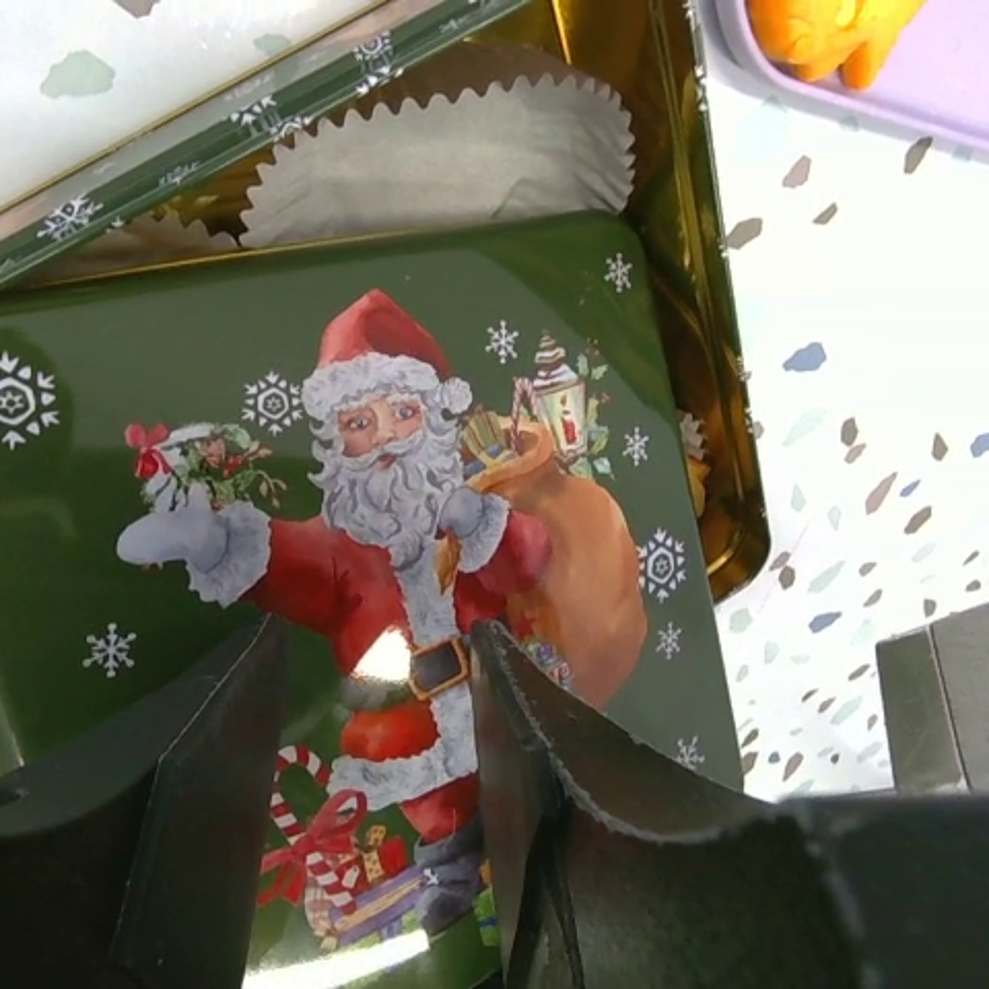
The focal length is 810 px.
Q1. Gripper fingertips — closer to the fish-shaped orange cookie or the tray at (x=971, y=77)?
A1. the fish-shaped orange cookie

